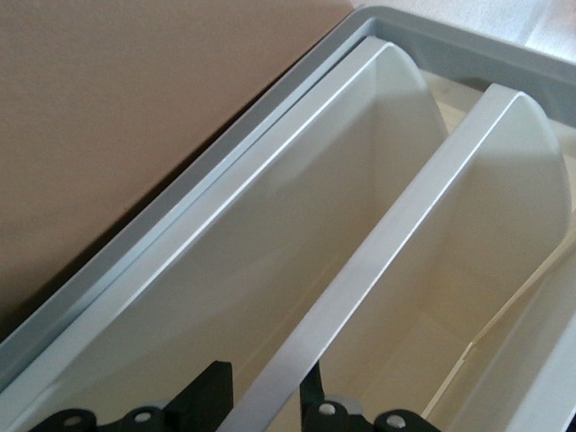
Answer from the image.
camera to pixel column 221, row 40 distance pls 15.1 cm
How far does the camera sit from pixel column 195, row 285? 17.2 cm
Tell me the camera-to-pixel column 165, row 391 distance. 19.9 cm
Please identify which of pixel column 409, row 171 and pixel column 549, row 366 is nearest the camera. pixel column 549, row 366
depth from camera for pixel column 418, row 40 18.7 cm
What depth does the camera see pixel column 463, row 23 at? 31.5 cm
